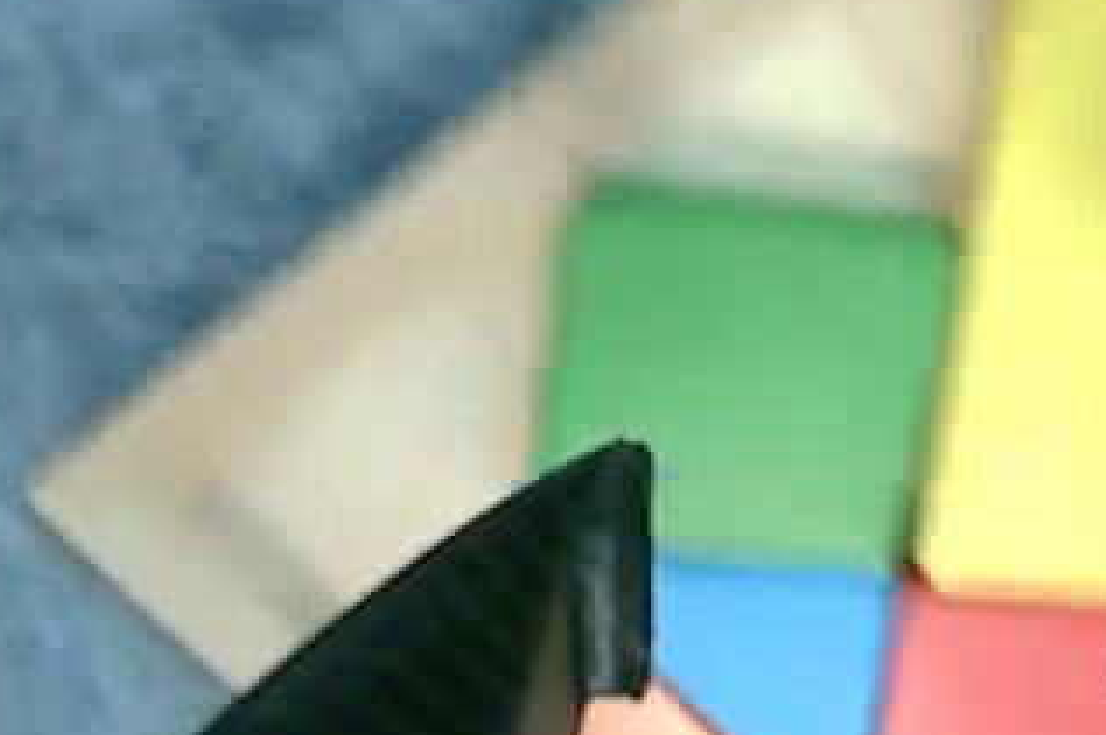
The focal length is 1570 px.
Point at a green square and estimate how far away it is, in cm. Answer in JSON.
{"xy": [754, 337], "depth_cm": 14.5}
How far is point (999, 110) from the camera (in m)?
0.139
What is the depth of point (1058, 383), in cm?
14.7
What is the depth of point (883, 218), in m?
0.144
